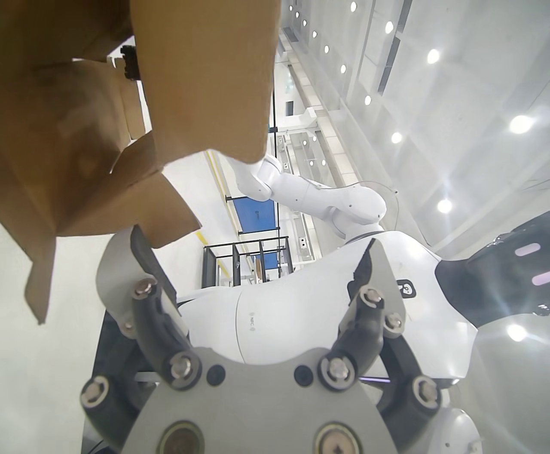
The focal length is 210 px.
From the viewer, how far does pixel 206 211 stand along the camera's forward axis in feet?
9.70

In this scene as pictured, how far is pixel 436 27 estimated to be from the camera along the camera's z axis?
2.93 meters

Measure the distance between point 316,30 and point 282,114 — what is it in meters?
2.47

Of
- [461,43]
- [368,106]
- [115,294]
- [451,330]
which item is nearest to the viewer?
[115,294]

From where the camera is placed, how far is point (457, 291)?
0.34m

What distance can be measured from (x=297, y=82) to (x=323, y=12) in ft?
5.90

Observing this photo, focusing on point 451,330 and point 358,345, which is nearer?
point 358,345

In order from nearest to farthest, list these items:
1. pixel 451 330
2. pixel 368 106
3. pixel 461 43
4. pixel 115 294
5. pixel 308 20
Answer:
pixel 115 294, pixel 451 330, pixel 461 43, pixel 368 106, pixel 308 20

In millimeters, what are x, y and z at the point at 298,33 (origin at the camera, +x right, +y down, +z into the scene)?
(1181, -6551, 6476)

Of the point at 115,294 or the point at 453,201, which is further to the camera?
the point at 453,201

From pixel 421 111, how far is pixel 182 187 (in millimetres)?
4445

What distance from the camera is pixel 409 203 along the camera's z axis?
434.0 cm

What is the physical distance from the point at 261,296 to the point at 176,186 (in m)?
1.91

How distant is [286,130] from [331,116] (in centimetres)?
137.9

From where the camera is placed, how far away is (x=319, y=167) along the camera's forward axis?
19.945 feet

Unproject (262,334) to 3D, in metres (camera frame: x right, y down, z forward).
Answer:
(0.000, 0.220, 0.434)

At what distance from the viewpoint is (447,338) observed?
307 millimetres

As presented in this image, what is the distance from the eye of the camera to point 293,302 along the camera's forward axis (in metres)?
0.43

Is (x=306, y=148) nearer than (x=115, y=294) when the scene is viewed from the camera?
No

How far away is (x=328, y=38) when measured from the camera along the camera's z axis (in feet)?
17.62

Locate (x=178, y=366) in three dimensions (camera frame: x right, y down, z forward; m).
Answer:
(-0.024, 0.039, 0.058)

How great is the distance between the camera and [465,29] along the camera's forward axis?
8.447ft

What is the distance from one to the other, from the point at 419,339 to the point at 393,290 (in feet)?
1.04
